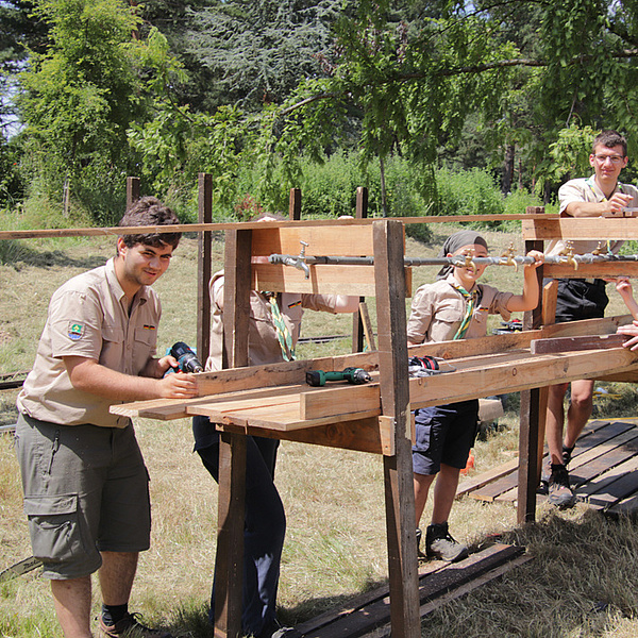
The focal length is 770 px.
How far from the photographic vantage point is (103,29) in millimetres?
16078

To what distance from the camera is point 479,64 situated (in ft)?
29.9

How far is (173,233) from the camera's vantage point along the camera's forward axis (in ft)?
9.57

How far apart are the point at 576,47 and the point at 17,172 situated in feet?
42.9

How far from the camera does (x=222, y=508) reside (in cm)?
310

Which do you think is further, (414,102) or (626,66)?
(414,102)

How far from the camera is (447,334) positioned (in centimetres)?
414

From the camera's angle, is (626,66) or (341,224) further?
(626,66)

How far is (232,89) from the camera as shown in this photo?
1096 inches

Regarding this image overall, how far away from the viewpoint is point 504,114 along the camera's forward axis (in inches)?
364

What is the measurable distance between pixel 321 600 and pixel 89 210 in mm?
12681

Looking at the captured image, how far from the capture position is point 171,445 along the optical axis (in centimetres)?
625

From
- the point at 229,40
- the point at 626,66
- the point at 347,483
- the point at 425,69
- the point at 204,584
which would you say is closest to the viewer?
the point at 204,584

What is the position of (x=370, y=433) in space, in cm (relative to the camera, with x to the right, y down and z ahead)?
(18, 40, 267)

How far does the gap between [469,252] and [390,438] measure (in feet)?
5.21

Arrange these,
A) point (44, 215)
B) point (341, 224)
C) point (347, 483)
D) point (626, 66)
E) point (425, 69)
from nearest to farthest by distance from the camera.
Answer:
1. point (341, 224)
2. point (347, 483)
3. point (626, 66)
4. point (425, 69)
5. point (44, 215)

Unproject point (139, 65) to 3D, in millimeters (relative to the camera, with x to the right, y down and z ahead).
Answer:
(-4156, -5883, 17781)

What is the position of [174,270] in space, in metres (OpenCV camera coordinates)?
(-2.64, -0.89, 14.05)

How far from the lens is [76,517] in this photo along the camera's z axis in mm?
2936

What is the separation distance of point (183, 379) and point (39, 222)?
1293cm

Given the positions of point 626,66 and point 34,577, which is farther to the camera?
point 626,66

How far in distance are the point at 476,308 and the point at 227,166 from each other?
18.5 feet

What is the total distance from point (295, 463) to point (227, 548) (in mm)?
2846
